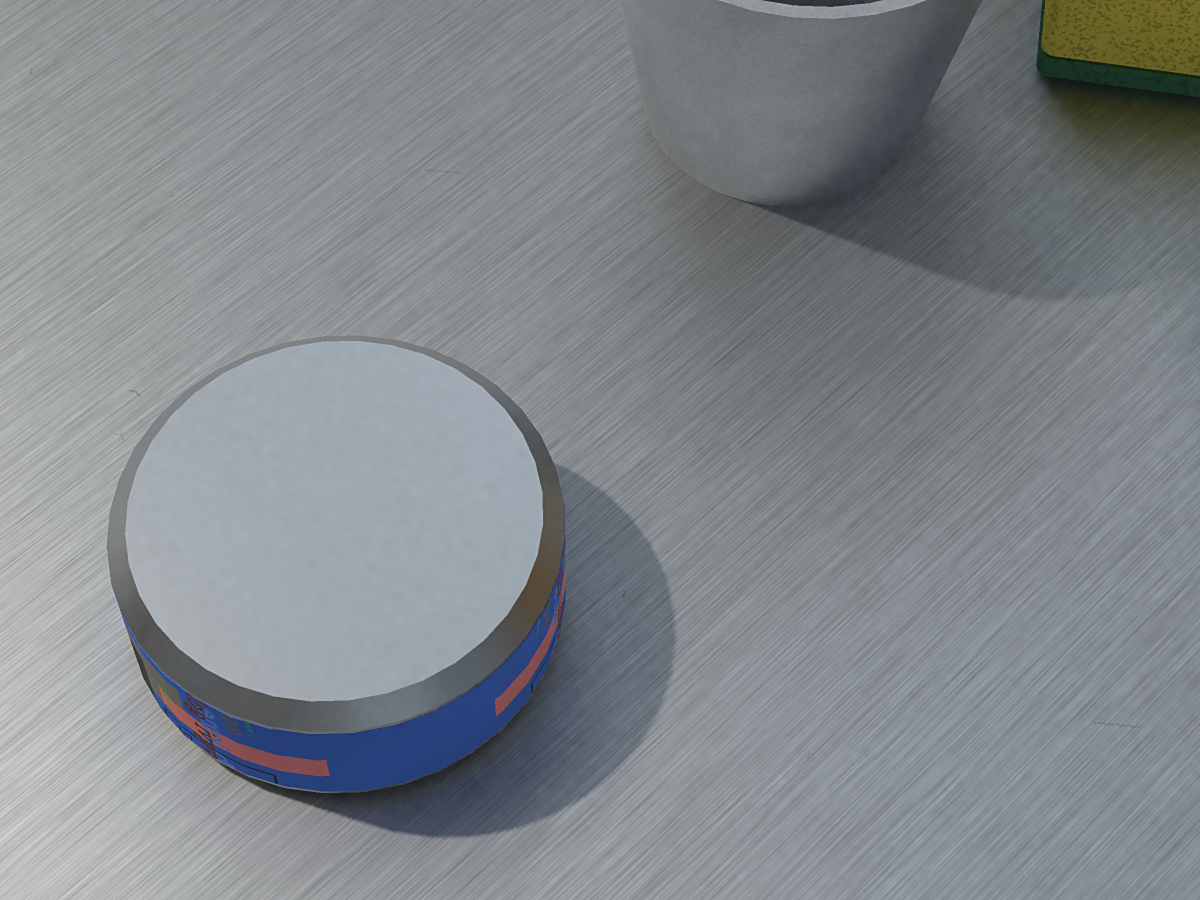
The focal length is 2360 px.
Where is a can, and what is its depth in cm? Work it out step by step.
Location: (340, 562)
Edges: (336, 336), (336, 792)
Size in the image = 792 − 336 = 456 px
Actual size ≈ 8.7 cm
Distance = focal length × actual size / size in the image = 2360 × 8.7 / 456 = 45.0 cm
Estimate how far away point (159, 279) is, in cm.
50.6
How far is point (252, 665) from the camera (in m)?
0.42
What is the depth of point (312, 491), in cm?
43.8
